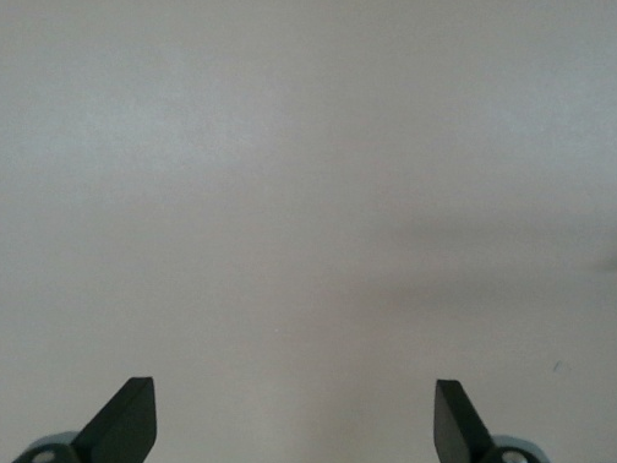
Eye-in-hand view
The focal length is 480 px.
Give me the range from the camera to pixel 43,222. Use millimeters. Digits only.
662
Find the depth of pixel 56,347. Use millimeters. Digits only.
686
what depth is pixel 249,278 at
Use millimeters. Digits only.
669
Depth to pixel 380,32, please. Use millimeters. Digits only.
621
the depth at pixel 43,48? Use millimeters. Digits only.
631
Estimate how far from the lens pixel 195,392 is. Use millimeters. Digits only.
692
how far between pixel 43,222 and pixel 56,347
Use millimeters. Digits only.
180
